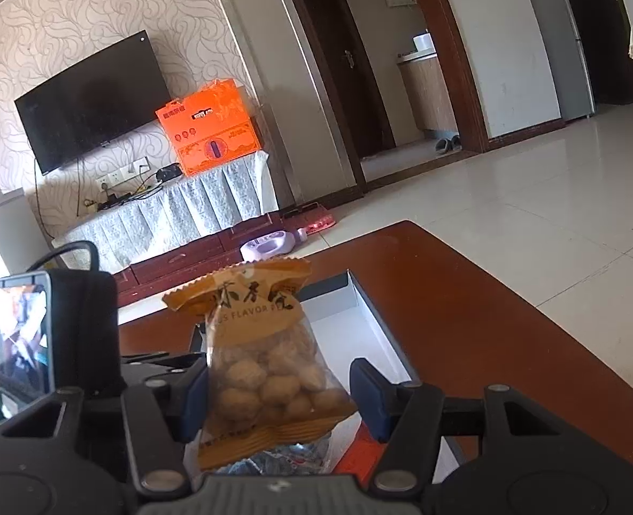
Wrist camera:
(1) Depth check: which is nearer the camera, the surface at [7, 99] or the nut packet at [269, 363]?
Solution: The nut packet at [269, 363].
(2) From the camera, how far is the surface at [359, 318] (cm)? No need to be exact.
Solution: Looks like 39 cm.
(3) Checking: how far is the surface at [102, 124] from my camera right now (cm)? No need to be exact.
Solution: I'd say 209 cm.
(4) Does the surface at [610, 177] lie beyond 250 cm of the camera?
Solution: No.
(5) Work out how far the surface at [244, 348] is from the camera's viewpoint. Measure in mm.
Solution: That's 136 mm.
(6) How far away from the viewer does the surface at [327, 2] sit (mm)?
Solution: Around 3257 mm.
